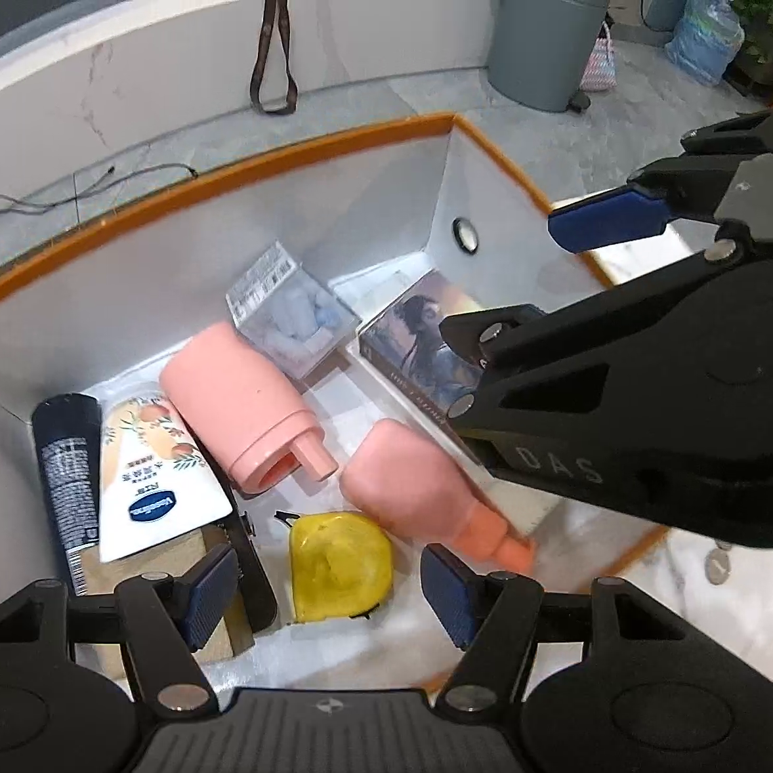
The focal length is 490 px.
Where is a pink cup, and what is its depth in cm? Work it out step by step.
Pixel: (245, 410)
Edges: (208, 449), (290, 383)
Size in pixels = sqrt((290 - 208)^2 + (449 - 383)^2) = 105 px
Physical size ≈ 4.5 cm
Depth = focal length * physical size / size in pixels = 490 * 4.5 / 105 = 21.0 cm
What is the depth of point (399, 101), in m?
0.938
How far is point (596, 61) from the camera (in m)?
0.889
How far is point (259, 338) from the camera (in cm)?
21.6
